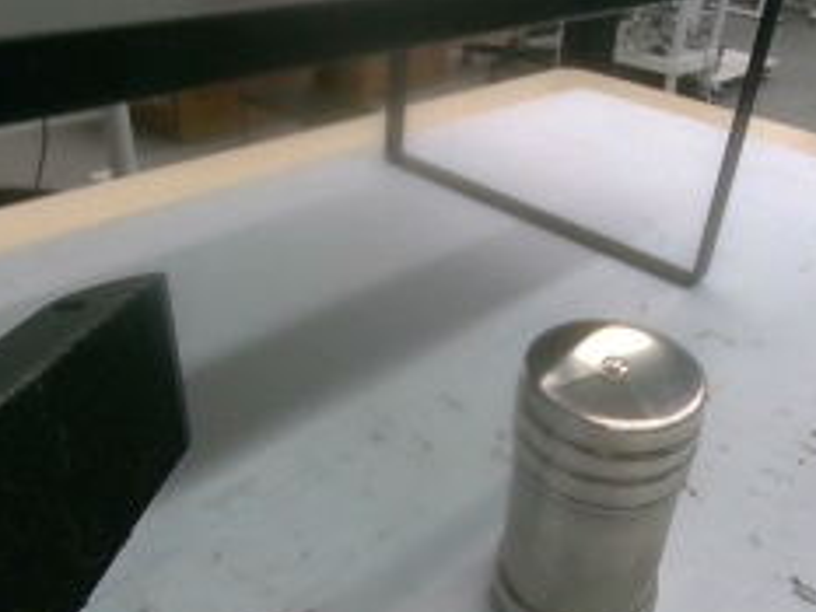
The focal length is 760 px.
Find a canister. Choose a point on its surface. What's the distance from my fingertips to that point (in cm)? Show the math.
Where the fingertips would meet: at (541, 324), depth ~ 11.4 cm
Canister: at (597, 487), depth ~ 15.8 cm
Forward = object depth - fingertip depth = 15.8 - 11.4 = 4.4 cm
Right of the fingertips ~ 1.5 cm
Down from the fingertips ~ 3.7 cm
Total distance = sqrt(forward**2 + right**2 + down**2) = sqrt(4.4**2 + 1.5**2 + 3.7**2) = 5.9 cm
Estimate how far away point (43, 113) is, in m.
0.117
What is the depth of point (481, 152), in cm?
49.6
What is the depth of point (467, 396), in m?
0.279
